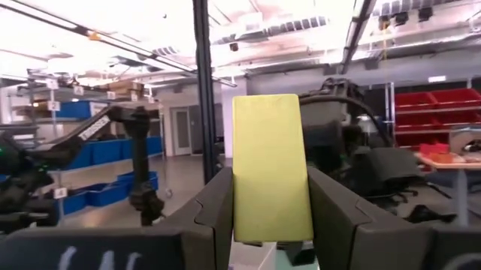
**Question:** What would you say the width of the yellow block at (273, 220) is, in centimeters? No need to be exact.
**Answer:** 3

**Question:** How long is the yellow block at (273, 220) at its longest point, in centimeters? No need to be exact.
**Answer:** 6

